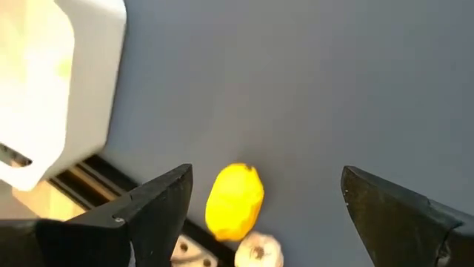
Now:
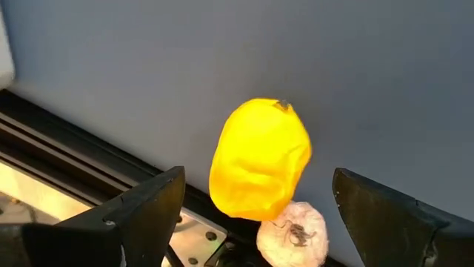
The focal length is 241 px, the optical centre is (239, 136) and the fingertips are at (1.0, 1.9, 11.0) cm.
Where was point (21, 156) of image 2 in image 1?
[82, 193]
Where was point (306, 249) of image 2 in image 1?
[264, 262]
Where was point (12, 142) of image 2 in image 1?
[80, 184]
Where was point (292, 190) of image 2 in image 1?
[254, 219]
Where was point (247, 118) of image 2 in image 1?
[228, 173]
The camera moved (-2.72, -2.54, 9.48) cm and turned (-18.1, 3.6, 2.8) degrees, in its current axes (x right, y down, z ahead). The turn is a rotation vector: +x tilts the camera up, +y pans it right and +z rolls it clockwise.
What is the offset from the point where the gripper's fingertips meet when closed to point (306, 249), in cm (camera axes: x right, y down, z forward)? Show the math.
Match in image 1: (264, 262)
Lens distortion: small
With the camera's turn undone = (264, 262) rotated by (18.1, -3.6, -2.8) degrees = (251, 175)
Shift in y = 175 - 249 = -74 px
Pixels from centre = 175 - 136 = 39 px
Depth = (focal length × move down - pixels from centre × move ahead) / shift = (241 × (-2.54) - 39 × 9.48) / (-74) = (-612.14 - 369.72) / (-74) = -981.86 / (-74) = 13.3 cm
Right of the camera = (x - centre x) × depth / focal length = (306 - 239) × 13.3 / 241 = 3.7 cm
Down from the camera = (y - centre y) × depth / focal length = (249 - 136) × 13.3 / 241 = 6.2 cm
From the fingertips = (right, down, depth) - fingertips = (3.7, 6.2, 13.3) - (1.0, 1.9, 11.0) = (2.7, 4.3, 2.3) cm
Between the fingers? no
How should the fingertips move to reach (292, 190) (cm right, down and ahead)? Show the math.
Match in image 1: (254, 219)
Lens distortion: small
With the camera's turn undone = (254, 219) rotated by (18.1, -3.6, -2.8) degrees = (240, 139)
Shift in x = 240 - 292 = -52 px
Pixels from centre = 240 - 239 = 1 px
Depth = (focal length × move right - pixels from centre × move ahead) / shift = (241 × (-2.72) - 1 × 9.48) / (-52) = (-655.52 - 9.48) / (-52) = -665 / (-52) = 12.8 cm
Right of the camera = (x - centre x) × depth / focal length = (292 - 239) × 12.8 / 241 = 2.8 cm
Down from the camera = (y - centre y) × depth / focal length = (190 - 136) × 12.8 / 241 = 2.9 cm
From the fingertips = (right, down, depth) - fingertips = (2.8, 2.9, 12.8) - (1.0, 1.9, 11.0) = (1.8, 1.0, 1.8) cm
Between the fingers? maybe
